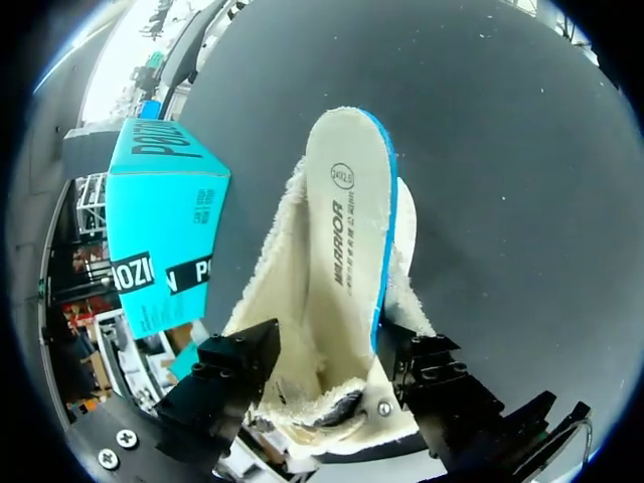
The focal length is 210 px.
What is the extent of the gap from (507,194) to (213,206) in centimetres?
29.6

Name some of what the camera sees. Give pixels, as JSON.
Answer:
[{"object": "white insole", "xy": [351, 220]}]

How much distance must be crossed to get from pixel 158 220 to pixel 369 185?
231 millimetres

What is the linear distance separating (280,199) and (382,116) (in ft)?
0.39

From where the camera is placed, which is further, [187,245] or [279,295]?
[187,245]

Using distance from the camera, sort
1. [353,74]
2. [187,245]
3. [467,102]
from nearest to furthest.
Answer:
[467,102]
[353,74]
[187,245]

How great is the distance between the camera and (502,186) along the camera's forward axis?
97mm

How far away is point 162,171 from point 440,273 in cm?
26.2

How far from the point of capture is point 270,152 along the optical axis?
19.5cm

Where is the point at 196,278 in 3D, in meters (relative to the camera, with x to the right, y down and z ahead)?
(-0.204, 0.046, 0.280)

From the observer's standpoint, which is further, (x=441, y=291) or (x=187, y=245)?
(x=187, y=245)

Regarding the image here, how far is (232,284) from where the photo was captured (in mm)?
261

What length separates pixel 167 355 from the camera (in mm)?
1296

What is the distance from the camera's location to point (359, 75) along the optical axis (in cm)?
13.4

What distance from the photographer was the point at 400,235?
0.452 ft

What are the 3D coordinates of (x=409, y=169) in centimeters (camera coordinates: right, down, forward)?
(5.4, -5.3, 13.0)

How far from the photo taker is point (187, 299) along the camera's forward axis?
11.24 inches

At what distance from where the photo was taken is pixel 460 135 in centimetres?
10.6
